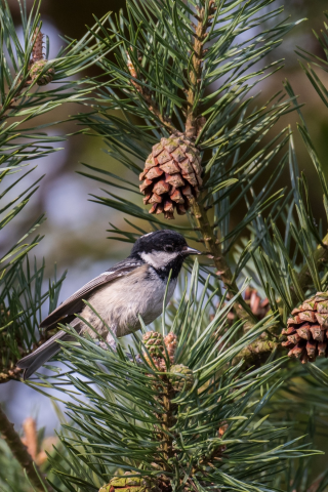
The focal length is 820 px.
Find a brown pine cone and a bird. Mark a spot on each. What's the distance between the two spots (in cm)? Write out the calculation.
Brown pine cone: at (171, 175), depth ≈ 33.3 cm
Bird: at (117, 295), depth ≈ 45.1 cm
Offset across the image ≈ 6.3 cm
Depth offset = 45.1 - 33.3 = 11.8 cm
Total distance = sqrt(offset across the image^2 + depth offset^2) = sqrt(6.3^2 + 11.8^2) = 13.4 cm
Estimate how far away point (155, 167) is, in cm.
33.7
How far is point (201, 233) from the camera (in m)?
0.358
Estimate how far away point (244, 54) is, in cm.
33.9
